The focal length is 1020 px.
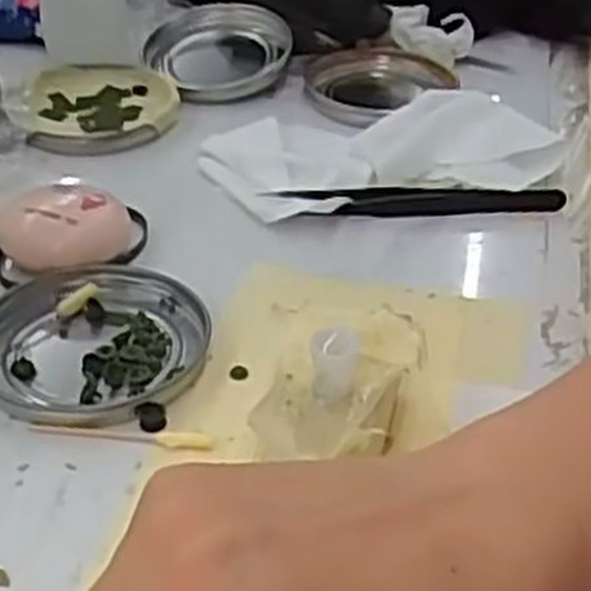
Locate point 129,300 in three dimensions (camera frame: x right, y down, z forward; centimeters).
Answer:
(-6.2, 0.2, 38.7)

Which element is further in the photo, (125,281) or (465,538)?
(125,281)

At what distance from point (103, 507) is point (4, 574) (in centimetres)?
3.4

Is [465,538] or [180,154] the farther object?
[180,154]

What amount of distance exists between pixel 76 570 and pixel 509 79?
0.377 meters

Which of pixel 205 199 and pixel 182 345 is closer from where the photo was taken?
pixel 182 345

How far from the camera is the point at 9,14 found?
57.4 cm

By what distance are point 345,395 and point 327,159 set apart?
0.672ft

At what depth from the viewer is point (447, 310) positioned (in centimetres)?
38.2

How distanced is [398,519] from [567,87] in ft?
1.387

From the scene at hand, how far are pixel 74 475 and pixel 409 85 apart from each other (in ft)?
1.063

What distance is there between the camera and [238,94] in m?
0.521

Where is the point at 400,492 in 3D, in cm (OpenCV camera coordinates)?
(2.0, 3.7, 19.3)

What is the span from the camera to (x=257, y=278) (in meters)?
0.391

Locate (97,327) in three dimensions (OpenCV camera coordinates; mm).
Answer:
(-71, 11, 372)

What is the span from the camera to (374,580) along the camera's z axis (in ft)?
0.556

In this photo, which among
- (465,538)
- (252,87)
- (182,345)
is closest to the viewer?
(465,538)

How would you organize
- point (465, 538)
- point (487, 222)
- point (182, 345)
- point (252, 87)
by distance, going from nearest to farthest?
1. point (465, 538)
2. point (182, 345)
3. point (487, 222)
4. point (252, 87)

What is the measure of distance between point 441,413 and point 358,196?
130 millimetres

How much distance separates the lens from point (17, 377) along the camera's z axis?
35.0 cm

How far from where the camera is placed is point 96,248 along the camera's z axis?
39.6cm

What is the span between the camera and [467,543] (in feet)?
0.605

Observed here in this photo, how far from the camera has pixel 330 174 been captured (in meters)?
0.447
